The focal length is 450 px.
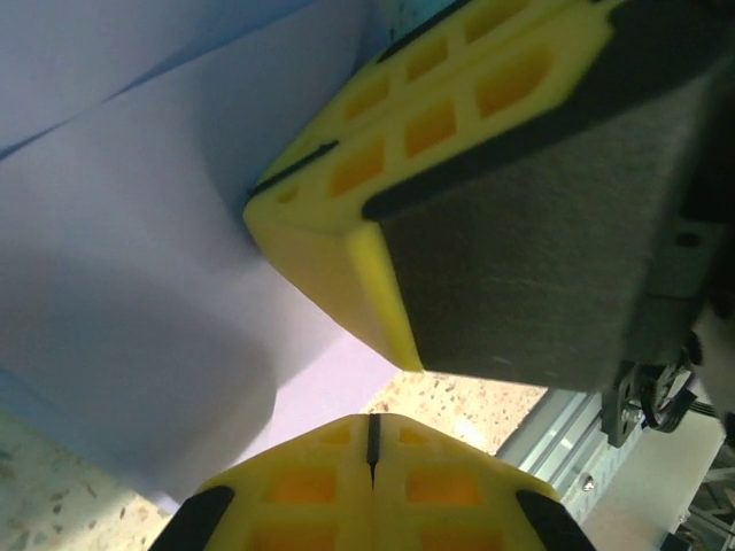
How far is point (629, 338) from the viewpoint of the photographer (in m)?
0.068

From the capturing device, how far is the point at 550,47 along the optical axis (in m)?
0.053

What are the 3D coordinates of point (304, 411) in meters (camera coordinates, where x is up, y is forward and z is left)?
(-0.034, 0.113, 0.016)

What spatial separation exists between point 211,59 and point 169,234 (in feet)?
0.102

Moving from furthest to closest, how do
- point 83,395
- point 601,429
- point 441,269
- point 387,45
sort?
point 601,429
point 387,45
point 83,395
point 441,269

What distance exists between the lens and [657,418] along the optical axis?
10.65 inches

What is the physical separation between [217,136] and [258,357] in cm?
4.7

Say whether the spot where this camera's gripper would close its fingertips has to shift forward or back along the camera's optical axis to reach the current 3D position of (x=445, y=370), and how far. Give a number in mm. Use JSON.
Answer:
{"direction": "back", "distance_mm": 17}

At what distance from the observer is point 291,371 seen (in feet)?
0.348

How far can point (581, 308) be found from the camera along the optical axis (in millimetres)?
60

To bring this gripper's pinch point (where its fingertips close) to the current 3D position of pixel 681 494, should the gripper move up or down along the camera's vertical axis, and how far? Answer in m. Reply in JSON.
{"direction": "down", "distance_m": 0.266}

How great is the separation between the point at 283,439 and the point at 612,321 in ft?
0.266

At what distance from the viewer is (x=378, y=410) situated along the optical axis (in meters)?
0.131

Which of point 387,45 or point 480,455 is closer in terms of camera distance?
point 480,455

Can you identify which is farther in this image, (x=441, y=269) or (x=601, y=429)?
(x=601, y=429)

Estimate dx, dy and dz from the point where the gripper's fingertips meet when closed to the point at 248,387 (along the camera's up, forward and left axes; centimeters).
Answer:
(0.9, 0.7, 2.8)

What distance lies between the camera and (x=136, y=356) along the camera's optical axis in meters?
0.082

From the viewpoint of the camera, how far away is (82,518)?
0.083 meters

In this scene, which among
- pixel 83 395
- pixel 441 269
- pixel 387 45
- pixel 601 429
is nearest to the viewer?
pixel 441 269

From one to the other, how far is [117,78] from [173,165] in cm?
1.5

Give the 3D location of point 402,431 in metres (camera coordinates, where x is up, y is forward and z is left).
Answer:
(-0.028, 0.081, -0.006)

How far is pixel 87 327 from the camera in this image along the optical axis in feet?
0.246

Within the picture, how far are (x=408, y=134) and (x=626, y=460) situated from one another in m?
0.394

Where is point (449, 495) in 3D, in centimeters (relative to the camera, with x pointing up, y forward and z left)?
(-3.5, 7.1, -1.3)

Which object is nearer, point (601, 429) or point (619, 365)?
point (619, 365)

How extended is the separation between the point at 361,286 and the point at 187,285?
4.0 centimetres

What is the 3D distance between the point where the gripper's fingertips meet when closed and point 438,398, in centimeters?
6.2
